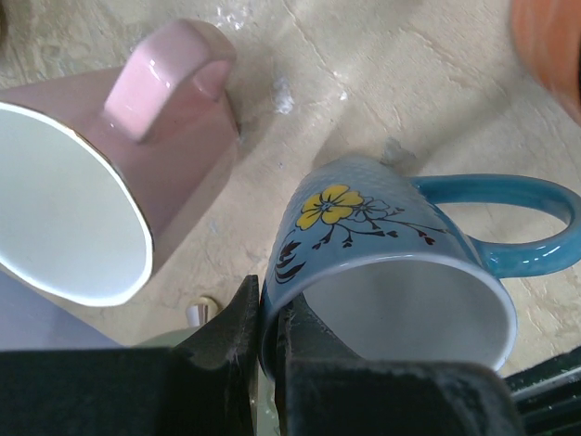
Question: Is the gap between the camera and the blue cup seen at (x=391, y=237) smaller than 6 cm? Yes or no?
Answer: No

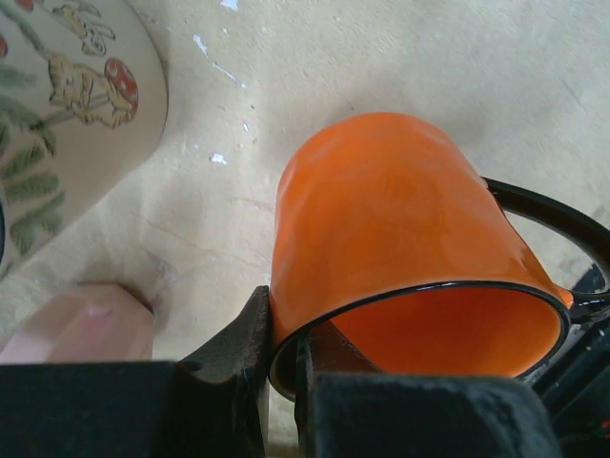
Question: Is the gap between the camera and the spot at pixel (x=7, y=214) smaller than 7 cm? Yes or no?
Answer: No

